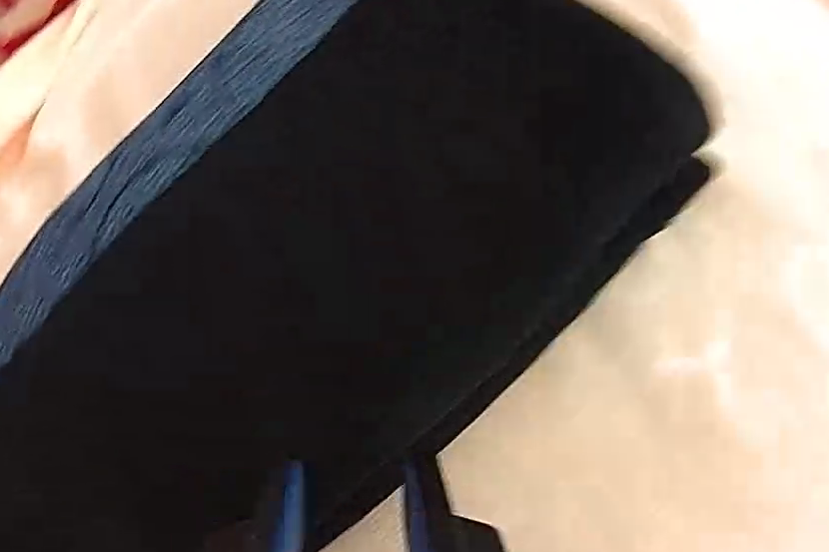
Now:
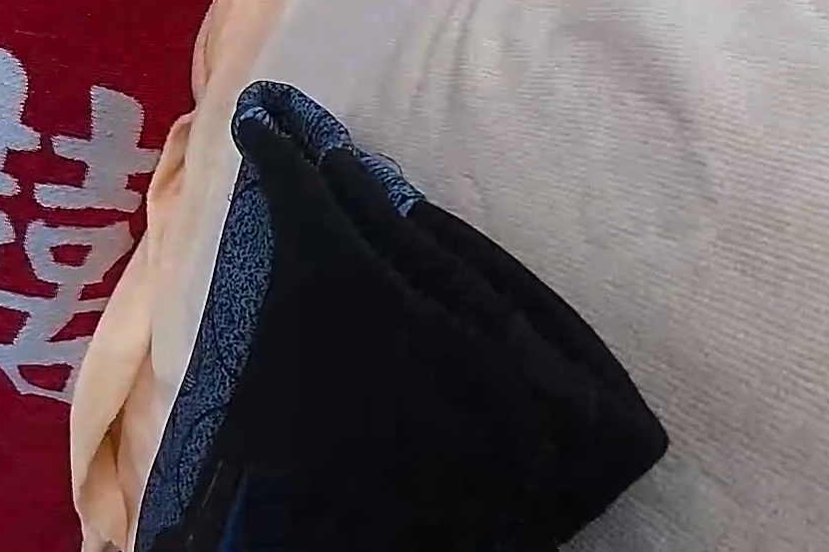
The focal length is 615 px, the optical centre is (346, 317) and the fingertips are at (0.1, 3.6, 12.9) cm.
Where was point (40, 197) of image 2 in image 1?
out of view
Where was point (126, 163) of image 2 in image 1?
out of view
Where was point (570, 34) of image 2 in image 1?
out of view
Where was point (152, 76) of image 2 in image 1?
out of view
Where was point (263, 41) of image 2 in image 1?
out of view
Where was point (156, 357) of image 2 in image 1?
[37, 135]
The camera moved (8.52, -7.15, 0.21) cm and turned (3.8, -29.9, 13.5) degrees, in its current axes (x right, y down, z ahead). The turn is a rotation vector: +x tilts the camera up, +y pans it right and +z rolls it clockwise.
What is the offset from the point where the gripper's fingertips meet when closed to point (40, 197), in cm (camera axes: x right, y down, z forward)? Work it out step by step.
Match in image 1: out of view, so can't triangulate
Estimated depth ≈ 26.2 cm
Right of the camera ≈ -14.5 cm
Down from the camera ≈ -5.7 cm
From the fingertips = (right, down, depth) - fingertips = (-14.5, -5.7, 26.2) - (0.1, 3.6, 12.9) = (-14.6, -9.3, 13.3) cm
Between the fingers? no
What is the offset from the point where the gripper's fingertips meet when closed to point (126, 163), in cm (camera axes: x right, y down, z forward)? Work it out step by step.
Match in image 1: out of view, so can't triangulate
Estimated depth ≈ 27.5 cm
Right of the camera ≈ -10.6 cm
Down from the camera ≈ -7.4 cm
From the fingertips = (right, down, depth) - fingertips = (-10.6, -7.4, 27.5) - (0.1, 3.6, 12.9) = (-10.7, -11.0, 14.6) cm
Between the fingers? no
